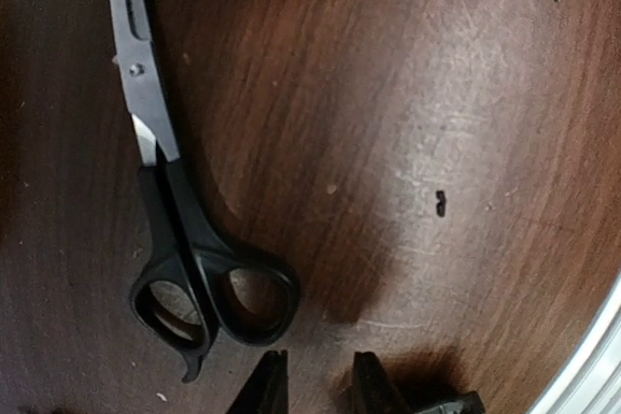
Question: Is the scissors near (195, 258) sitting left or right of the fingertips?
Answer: left

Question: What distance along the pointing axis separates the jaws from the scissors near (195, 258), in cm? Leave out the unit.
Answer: 1.4

